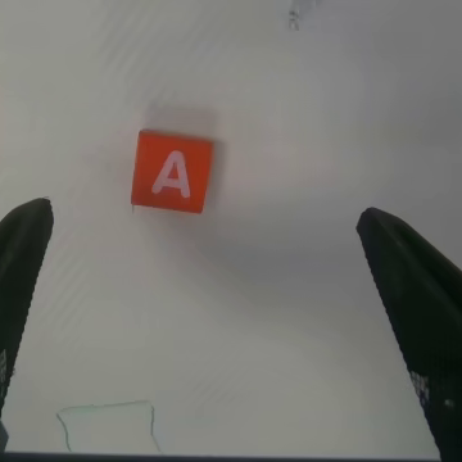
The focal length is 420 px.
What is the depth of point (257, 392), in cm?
21.8
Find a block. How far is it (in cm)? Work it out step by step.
Position in the image: (175, 172)
Endpoints: (135, 167), (209, 176)
Apparent size = √((209 - 135)² + (176 - 167)²) = 75 px
True size ≈ 3.0 cm
Distance from the camera = focal length · true size / apparent size = 420 · 3.0 / 75 = 16.8 cm
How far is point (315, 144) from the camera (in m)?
0.180
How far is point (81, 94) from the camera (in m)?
0.172
